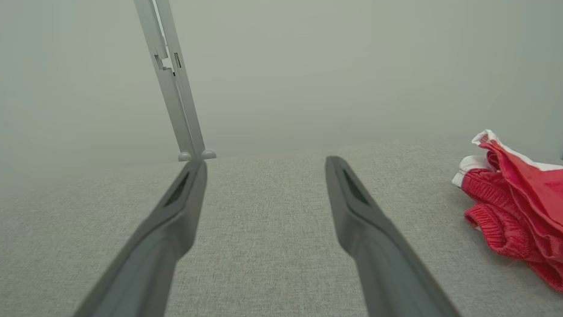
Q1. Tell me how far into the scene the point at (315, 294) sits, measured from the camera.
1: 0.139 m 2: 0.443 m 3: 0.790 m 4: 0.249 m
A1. 4: 0.249 m

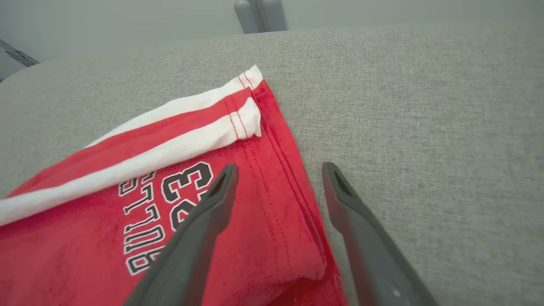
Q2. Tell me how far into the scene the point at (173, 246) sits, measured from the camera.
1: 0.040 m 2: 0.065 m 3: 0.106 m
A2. 2: 0.065 m

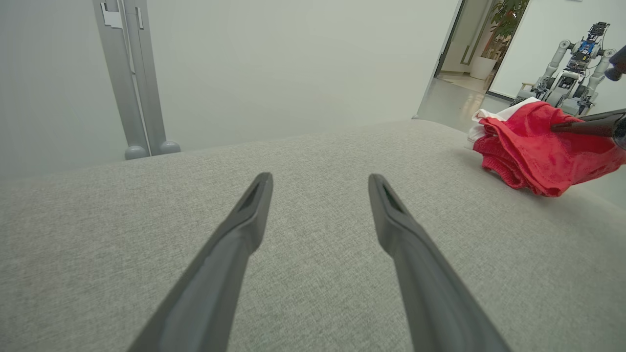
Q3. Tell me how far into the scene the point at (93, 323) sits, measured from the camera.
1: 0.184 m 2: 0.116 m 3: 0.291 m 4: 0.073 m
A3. 2: 0.116 m

